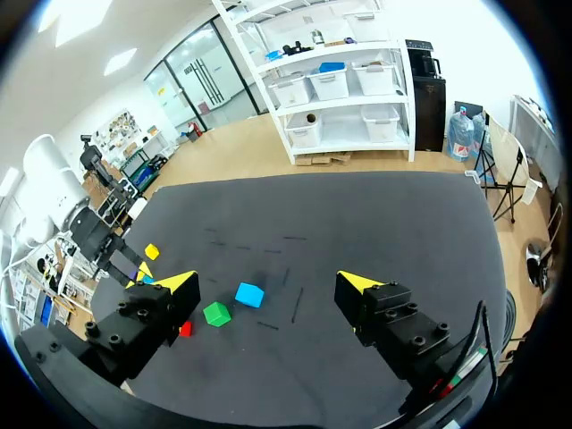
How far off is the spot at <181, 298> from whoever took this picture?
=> 0.082 meters or so.
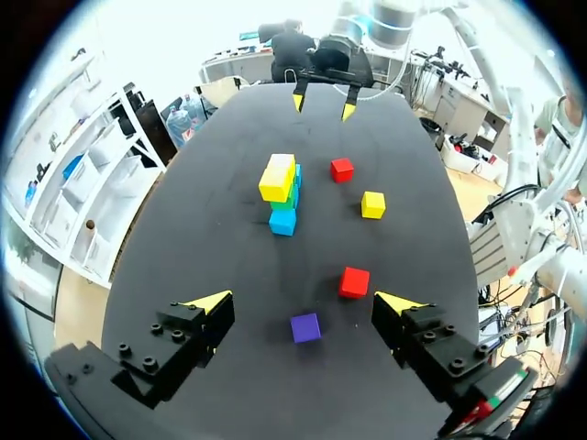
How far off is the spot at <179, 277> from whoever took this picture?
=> 0.252 meters or so.
